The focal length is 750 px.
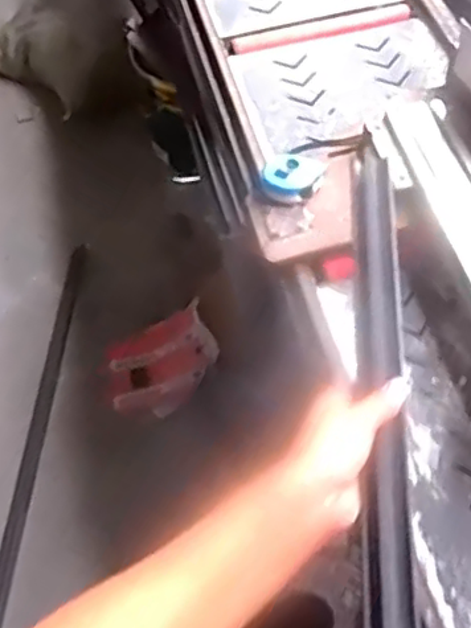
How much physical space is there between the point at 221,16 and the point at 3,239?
88.8 cm

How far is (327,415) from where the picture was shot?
1.755 ft

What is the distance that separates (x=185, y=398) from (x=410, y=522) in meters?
0.826

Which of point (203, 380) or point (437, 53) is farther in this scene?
point (203, 380)

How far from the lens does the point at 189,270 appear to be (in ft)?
5.499

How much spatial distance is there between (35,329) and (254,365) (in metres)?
0.506

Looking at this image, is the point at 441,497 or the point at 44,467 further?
the point at 44,467

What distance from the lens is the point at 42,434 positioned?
1.576 m

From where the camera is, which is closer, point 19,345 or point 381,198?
point 381,198

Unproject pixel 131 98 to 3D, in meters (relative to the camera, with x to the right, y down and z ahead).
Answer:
(-0.263, -0.541, 1.846)

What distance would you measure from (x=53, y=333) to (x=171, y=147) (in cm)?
51.4

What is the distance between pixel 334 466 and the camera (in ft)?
1.628

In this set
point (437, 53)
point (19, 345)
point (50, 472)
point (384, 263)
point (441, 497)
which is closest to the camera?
point (384, 263)

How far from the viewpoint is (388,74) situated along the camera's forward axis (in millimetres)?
1078

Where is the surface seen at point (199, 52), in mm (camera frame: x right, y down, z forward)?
(-60, -419, 1161)

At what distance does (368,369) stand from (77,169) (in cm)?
141.8

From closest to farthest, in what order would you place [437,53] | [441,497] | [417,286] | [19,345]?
[441,497]
[417,286]
[437,53]
[19,345]

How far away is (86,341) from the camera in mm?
1662

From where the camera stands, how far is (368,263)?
0.633 metres

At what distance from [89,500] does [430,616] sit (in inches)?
35.86

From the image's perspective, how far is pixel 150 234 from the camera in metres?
1.753

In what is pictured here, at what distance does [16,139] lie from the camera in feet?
6.327

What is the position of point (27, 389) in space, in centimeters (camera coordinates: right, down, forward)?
(-42.5, 14.6, 163.4)
